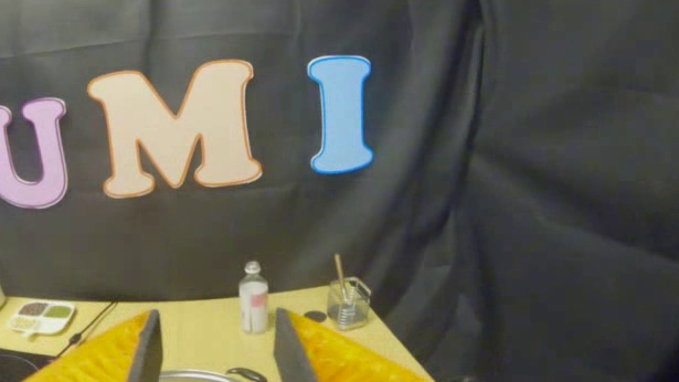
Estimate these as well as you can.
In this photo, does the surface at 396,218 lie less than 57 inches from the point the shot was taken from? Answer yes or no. yes
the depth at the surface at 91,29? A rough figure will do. about 22 inches
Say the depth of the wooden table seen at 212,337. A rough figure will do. about 27 inches
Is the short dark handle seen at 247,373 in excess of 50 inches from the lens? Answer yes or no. no
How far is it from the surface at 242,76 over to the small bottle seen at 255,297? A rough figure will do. about 21 inches
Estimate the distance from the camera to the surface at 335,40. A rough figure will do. about 31 inches
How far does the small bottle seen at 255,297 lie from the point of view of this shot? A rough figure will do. about 27 inches
